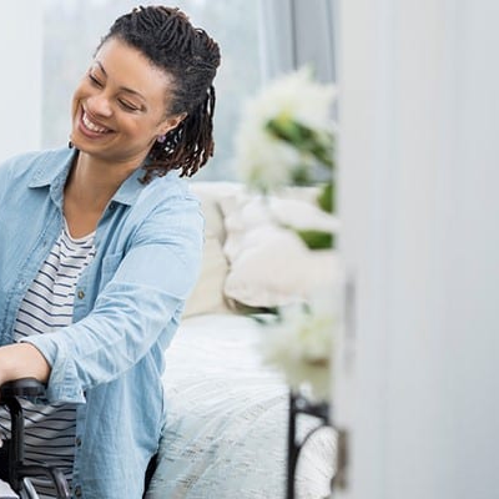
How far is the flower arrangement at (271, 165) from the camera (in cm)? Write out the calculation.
Endpoints: (292, 71), (292, 391)
True size ≈ 31.7 cm
Size in pixels = 391 - 71 = 320 px
Focal length ≈ 1980 px
Depth = focal length × true size / size in pixels = 1980 × 31.7 / 320 = 196.1 cm
